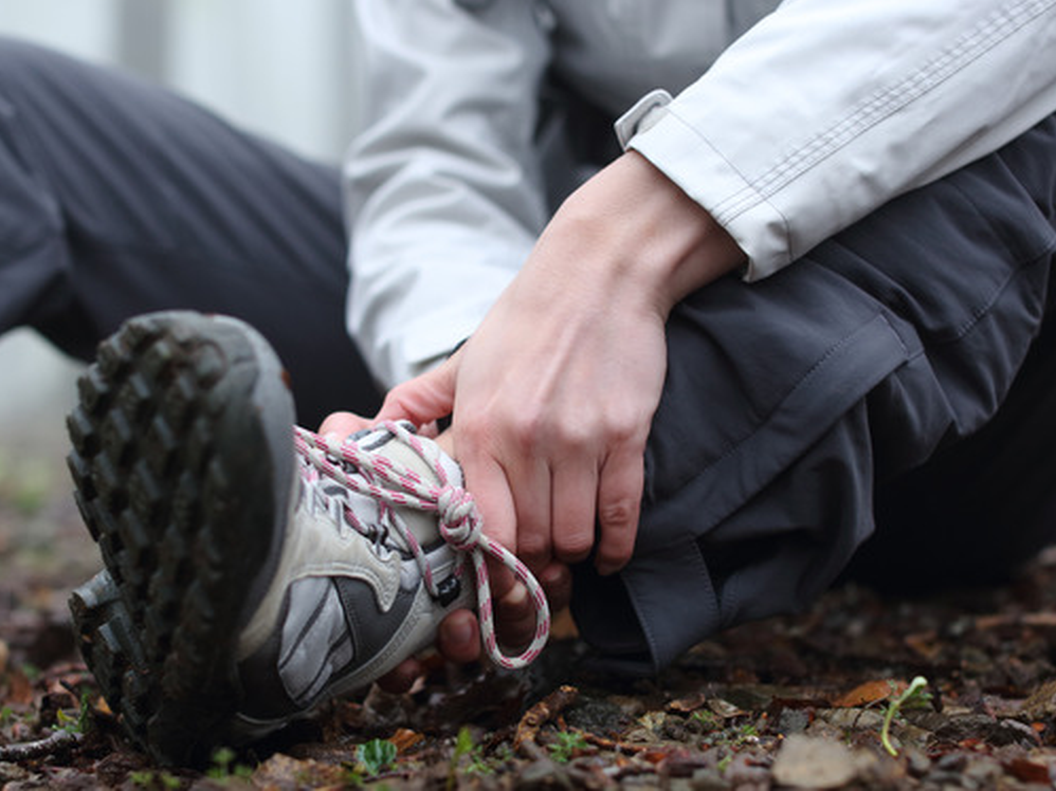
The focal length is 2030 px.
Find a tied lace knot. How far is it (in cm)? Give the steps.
Pixel: (424, 500)
Edges: (295, 428), (547, 631)
Apparent size = sqrt((547 - 295)**2 + (631 - 428)**2) = 324 px
Actual size ~ 14.9 cm
Depth = focal length * actual size / apparent size = 2030 * 14.9 / 324 = 93.4 cm
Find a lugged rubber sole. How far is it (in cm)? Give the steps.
Pixel: (178, 519)
Edges: (161, 760), (191, 316)
Apparent size = sqrt((191 - 161)**2 + (760 - 316)**2) = 445 px
Actual size ~ 18.7 cm
Depth = focal length * actual size / apparent size = 2030 * 18.7 / 445 = 85.3 cm
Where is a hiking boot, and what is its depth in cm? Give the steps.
Pixel: (255, 542)
Edges: (77, 407), (517, 665)
Apparent size = sqrt((517 - 77)**2 + (665 - 407)**2) = 510 px
Actual size ~ 22.0 cm
Depth = focal length * actual size / apparent size = 2030 * 22.0 / 510 = 87.6 cm
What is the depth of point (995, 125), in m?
0.966
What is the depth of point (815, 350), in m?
0.921
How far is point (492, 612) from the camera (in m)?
0.964
